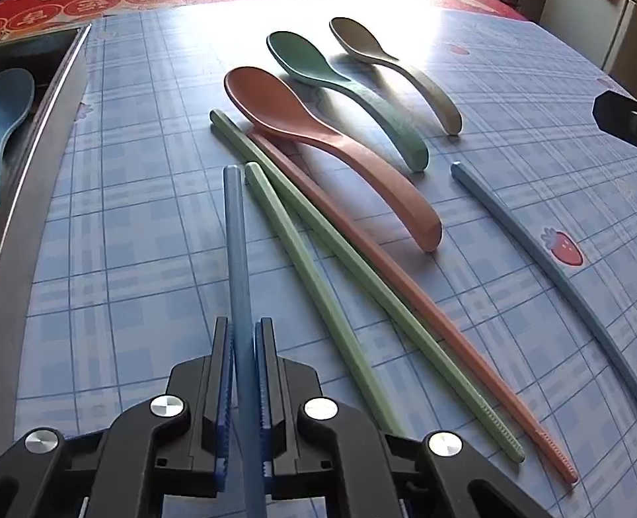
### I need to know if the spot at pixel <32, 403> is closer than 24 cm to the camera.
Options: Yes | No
Yes

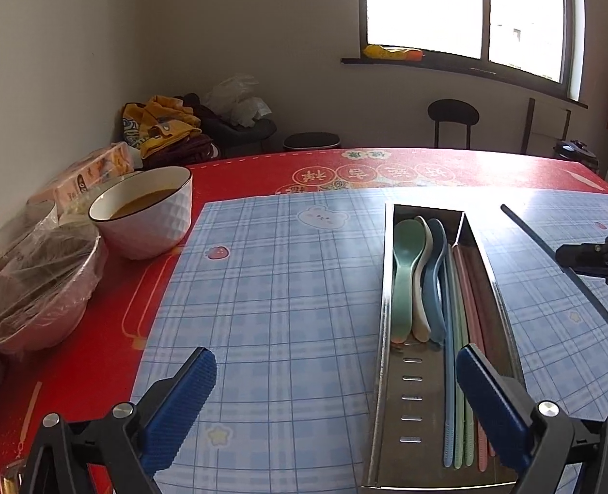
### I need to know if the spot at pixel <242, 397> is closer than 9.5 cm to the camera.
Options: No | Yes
No

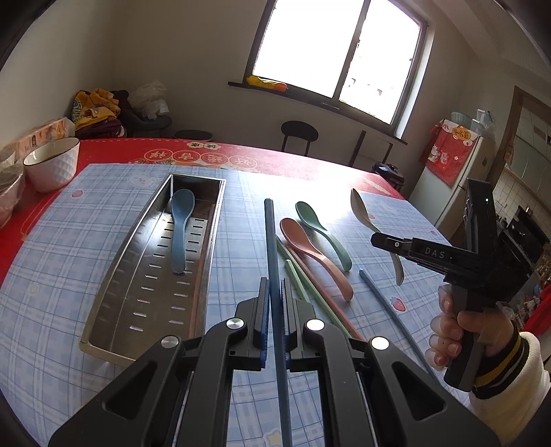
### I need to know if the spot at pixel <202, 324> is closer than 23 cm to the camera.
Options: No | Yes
Yes

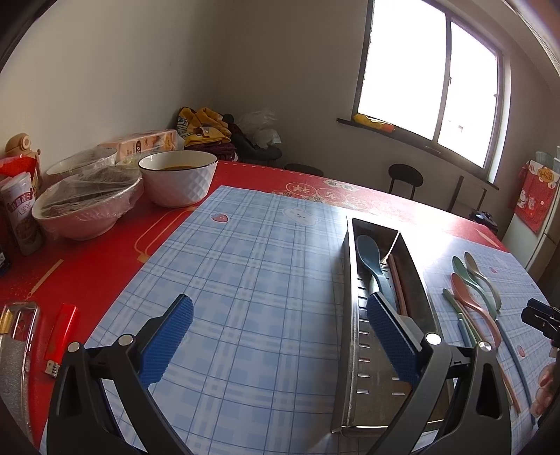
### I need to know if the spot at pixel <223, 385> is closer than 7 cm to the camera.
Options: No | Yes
No

